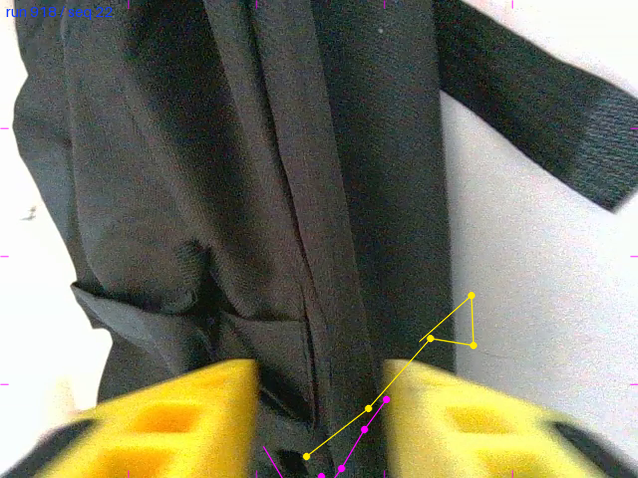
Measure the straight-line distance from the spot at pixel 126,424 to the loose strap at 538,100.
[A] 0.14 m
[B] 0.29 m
[A]
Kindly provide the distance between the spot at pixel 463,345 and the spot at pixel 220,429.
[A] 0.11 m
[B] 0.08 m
[A]
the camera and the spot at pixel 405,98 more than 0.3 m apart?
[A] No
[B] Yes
[A]
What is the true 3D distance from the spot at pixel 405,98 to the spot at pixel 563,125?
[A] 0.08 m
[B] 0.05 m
[B]
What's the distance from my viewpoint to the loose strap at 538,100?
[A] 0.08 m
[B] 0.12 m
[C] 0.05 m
[B]
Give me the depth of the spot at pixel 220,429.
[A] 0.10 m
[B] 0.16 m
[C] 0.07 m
[C]
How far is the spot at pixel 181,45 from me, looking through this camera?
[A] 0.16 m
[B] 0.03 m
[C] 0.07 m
[A]
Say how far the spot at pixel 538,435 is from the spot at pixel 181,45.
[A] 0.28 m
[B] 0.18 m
[B]
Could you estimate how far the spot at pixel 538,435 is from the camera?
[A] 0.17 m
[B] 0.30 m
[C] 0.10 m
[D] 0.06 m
[D]
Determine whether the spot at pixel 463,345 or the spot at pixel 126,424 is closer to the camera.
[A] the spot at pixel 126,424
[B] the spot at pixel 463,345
[A]
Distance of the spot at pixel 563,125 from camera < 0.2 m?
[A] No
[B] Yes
[B]
